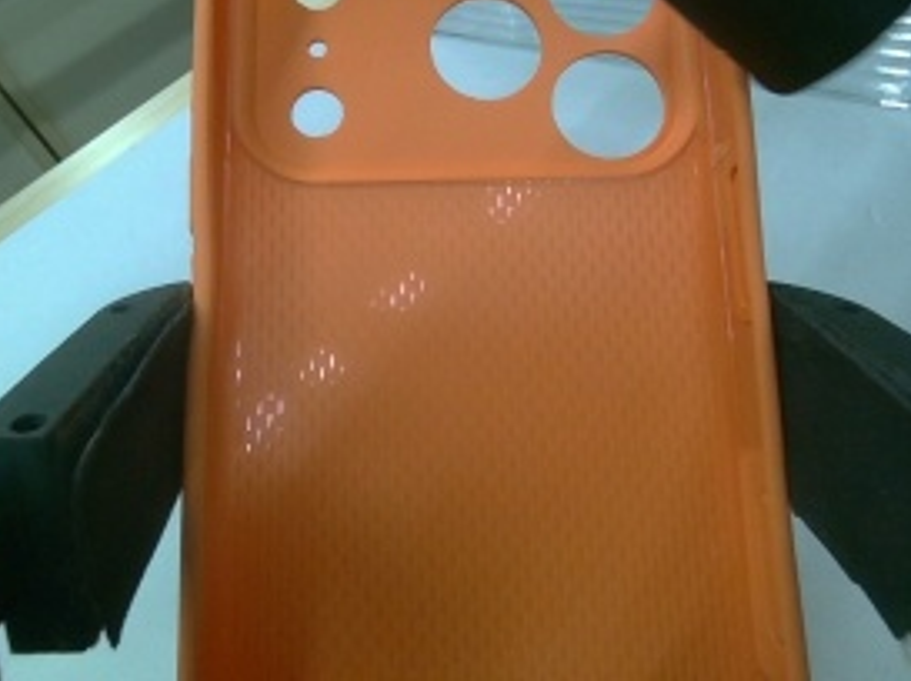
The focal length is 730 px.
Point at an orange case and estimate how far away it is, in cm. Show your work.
Pixel: (488, 495)
Endpoints: (198, 280), (762, 280)
Size in pixels = 762 - 198 = 564 px
Actual size ~ 6.8 cm
Distance = focal length * actual size / size in pixels = 730 * 6.8 / 564 = 8.8 cm
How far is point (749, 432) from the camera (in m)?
0.087
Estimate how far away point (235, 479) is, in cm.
8.8
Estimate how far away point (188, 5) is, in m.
1.534
